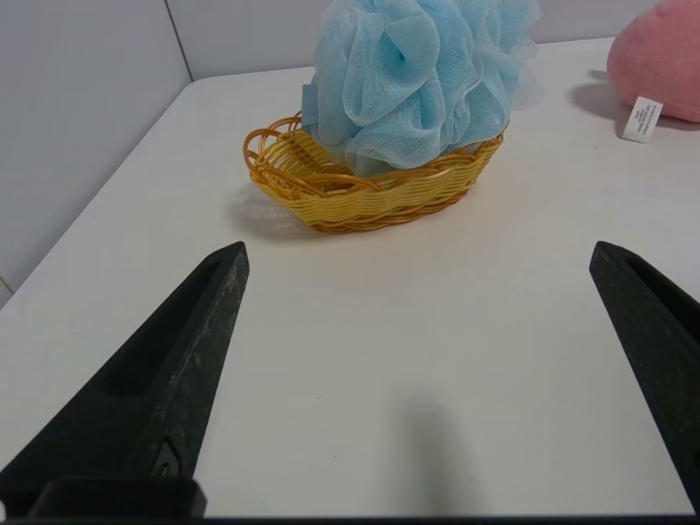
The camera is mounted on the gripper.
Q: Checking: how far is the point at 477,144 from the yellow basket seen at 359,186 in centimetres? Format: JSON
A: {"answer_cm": 8.1}
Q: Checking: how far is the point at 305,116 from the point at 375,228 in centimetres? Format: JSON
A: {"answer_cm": 8.5}
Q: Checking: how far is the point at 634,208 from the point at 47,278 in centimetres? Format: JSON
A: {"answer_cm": 39.5}
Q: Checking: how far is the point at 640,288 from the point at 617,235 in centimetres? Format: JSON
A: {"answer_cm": 21.3}
